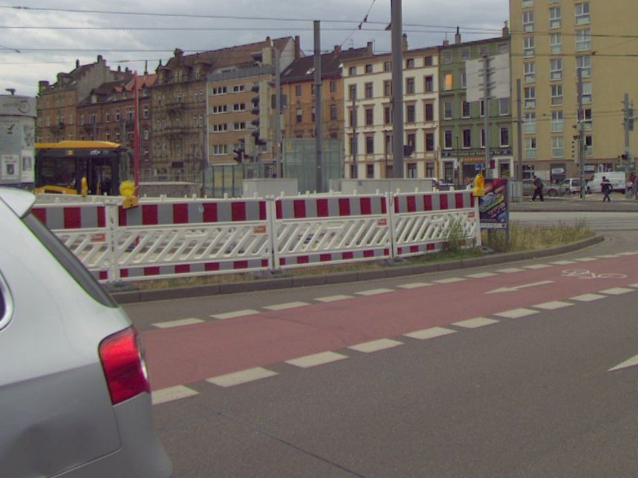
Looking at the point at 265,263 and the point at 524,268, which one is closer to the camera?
the point at 265,263

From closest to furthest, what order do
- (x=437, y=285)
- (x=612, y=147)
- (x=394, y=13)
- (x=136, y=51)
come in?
(x=437, y=285), (x=394, y=13), (x=136, y=51), (x=612, y=147)

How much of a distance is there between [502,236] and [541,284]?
12.4 ft

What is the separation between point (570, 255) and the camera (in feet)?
40.5

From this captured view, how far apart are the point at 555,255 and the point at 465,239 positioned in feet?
5.03

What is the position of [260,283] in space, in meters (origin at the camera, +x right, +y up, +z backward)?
(-0.74, -0.54, -9.33)

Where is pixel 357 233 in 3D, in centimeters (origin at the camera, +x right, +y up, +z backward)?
(65, 9, -1226)

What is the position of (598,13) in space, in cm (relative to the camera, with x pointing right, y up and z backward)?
(2890, 2242, -7457)

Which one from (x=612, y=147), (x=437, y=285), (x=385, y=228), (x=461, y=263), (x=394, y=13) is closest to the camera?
(x=437, y=285)

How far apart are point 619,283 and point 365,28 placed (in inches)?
491

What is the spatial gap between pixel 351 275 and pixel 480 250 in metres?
2.75

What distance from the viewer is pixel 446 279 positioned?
985cm

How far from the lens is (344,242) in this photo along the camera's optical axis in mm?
12362

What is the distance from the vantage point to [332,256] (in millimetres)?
10406

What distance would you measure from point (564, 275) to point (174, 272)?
17.1ft

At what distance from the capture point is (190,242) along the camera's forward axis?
15.7 m

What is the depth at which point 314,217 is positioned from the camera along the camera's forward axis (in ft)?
34.8

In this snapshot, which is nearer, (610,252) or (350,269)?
(350,269)

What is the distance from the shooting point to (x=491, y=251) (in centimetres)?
1240

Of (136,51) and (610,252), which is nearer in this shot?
(610,252)

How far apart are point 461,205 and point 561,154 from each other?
70706 millimetres

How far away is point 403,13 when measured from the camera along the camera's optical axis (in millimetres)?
16055

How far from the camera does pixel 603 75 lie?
2951 inches
